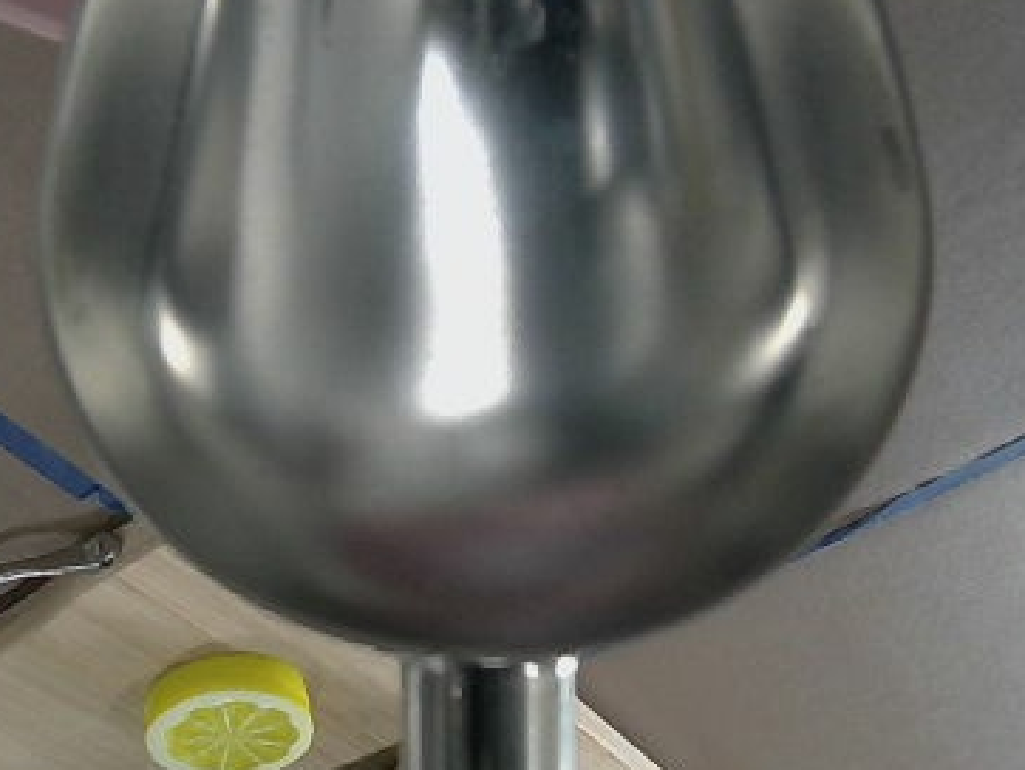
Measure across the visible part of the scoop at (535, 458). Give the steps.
Real span ≈ 7.6 cm
Edges: (103, 458), (867, 458)
Apparent span = 867 - 103 = 764 px
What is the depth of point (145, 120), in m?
0.120
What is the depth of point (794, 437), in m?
0.123
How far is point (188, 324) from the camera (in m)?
0.118
